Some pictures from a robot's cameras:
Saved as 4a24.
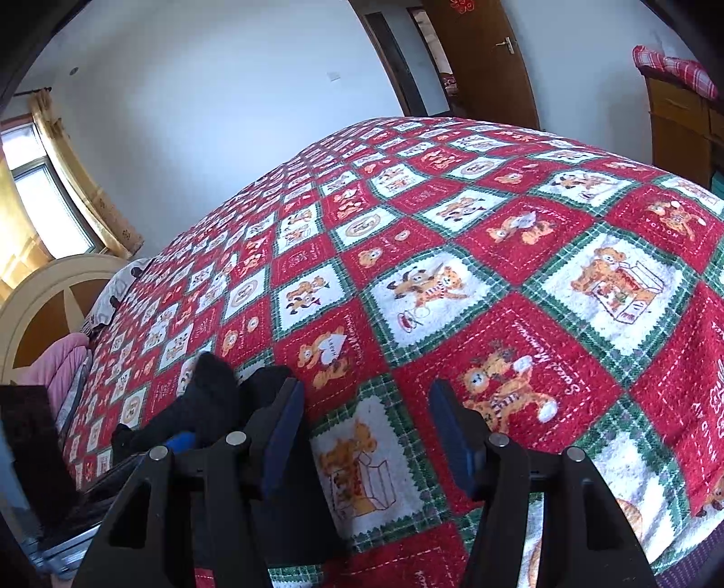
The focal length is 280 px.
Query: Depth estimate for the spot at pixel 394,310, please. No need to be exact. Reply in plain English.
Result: Close to 21 cm.
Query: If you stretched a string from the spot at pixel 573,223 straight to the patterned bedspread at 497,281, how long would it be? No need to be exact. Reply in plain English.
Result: 8 cm or so.
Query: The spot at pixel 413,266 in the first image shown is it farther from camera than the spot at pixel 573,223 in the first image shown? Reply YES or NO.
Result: YES.
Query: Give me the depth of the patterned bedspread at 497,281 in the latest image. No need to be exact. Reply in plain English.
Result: It's about 17 cm away.
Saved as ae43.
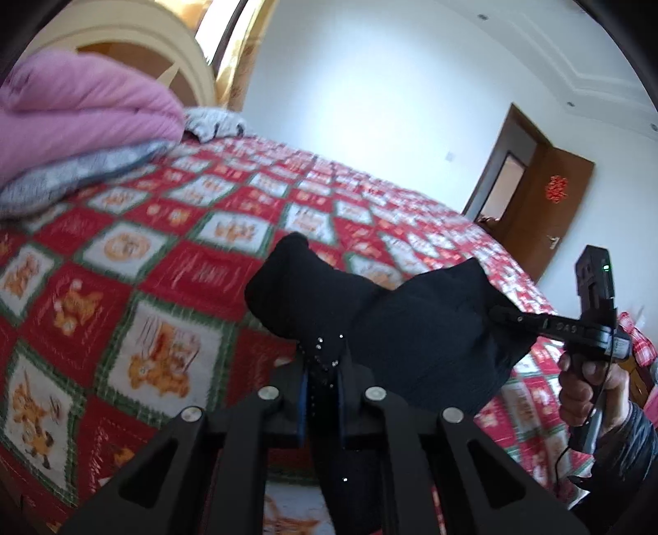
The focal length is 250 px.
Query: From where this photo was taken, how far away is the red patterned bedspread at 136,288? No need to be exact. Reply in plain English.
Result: I'd say 17 cm.
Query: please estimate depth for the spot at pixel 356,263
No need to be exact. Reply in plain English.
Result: Somewhere near 34 cm.
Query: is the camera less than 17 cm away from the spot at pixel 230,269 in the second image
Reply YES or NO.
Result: NO.
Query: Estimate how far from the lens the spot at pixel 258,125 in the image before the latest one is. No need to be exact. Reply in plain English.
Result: Approximately 178 cm.
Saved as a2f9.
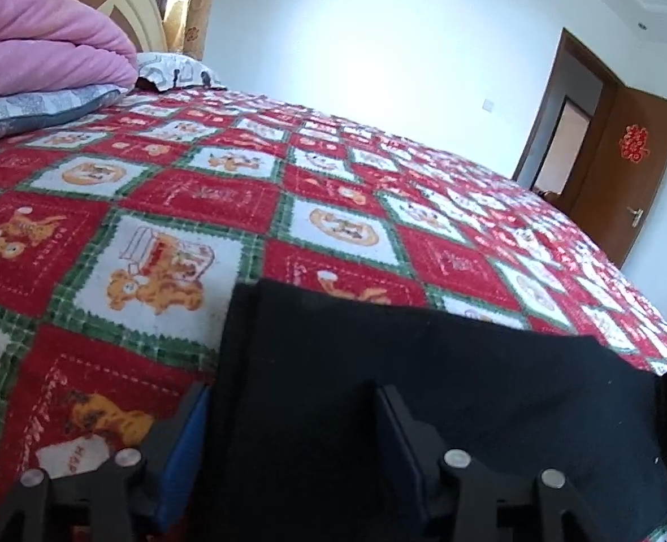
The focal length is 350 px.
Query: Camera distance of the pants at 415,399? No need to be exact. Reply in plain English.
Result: Approximately 12 cm.
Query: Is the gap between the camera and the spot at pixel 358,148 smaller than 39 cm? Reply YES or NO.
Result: NO.
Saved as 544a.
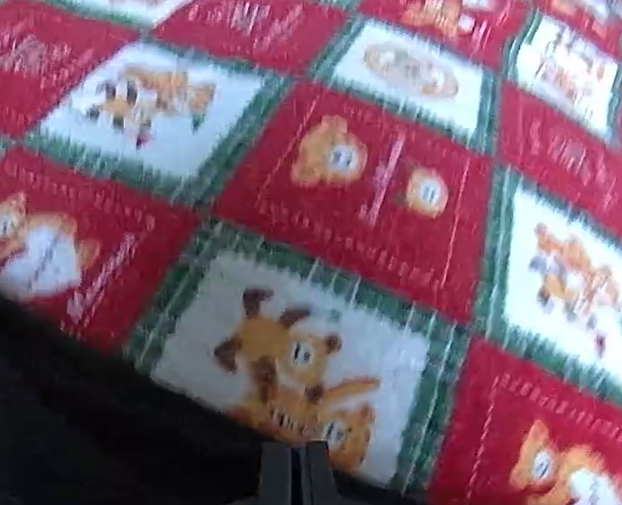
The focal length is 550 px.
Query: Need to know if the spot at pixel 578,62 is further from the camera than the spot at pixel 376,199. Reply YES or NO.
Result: YES.
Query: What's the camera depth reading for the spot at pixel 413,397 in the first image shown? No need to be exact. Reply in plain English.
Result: Its depth is about 15 cm.
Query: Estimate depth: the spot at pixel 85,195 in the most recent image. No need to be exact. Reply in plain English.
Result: 18 cm, roughly.
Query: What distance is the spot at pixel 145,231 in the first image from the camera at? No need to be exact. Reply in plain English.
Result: About 192 cm.
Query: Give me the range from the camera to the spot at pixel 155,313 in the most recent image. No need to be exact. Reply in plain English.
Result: Somewhere near 16 cm.
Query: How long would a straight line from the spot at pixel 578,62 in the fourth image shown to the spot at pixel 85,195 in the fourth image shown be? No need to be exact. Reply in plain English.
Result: Roughly 37 cm in a straight line.
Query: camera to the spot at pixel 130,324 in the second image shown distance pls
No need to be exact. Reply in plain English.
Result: Approximately 14 cm.
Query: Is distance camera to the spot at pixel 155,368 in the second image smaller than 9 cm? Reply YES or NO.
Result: NO.
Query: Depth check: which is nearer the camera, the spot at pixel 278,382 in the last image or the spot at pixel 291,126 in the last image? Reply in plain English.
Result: That's the spot at pixel 278,382 in the last image.
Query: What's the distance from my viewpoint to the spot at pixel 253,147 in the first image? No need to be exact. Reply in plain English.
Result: 188 cm, roughly.
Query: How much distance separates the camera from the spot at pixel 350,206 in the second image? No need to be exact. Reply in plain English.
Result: Estimated at 58 cm.
